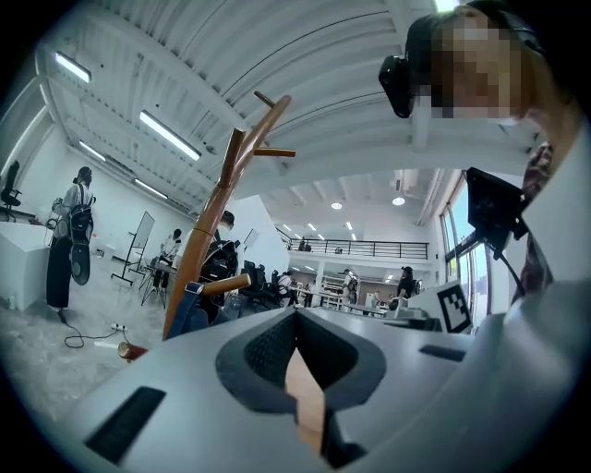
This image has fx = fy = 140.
Prompt: Depth-wise, which is further back, the spot at pixel 223,206 or the spot at pixel 235,204?
Response: The spot at pixel 235,204.

Prompt: Quick check: how far is the spot at pixel 259,178 from the spot at pixel 259,169 in meters?
Response: About 0.21 meters.

Prompt: how far away is the spot at pixel 223,206 from the spot at pixel 213,136
Answer in meters.
Response: About 2.60 meters.

Prompt: Which is further off, the spot at pixel 259,169 or the spot at pixel 227,158?
Response: The spot at pixel 259,169.

Prompt: The spot at pixel 213,136 closer than the spot at pixel 259,178?
Response: Yes.

Prompt: Find the distance between the spot at pixel 304,151 and the camera. Answer in meters.
Response: About 1.93 meters.

Prompt: Quick check: how far is the spot at pixel 235,204 from the spot at pixel 227,158 in meters?
Response: About 3.59 meters.

